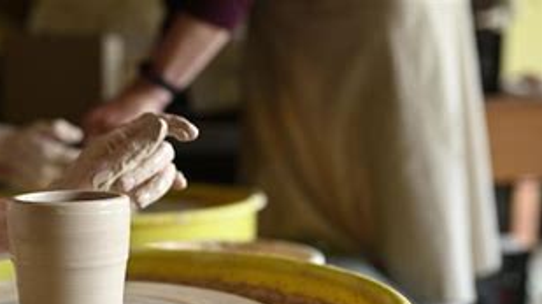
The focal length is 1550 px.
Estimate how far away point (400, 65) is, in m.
1.988
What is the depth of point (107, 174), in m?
1.161
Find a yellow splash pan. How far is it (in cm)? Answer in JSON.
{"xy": [200, 215], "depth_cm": 155.5}
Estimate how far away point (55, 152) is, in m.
1.667
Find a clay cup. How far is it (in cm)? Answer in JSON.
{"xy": [71, 260], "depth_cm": 106.7}
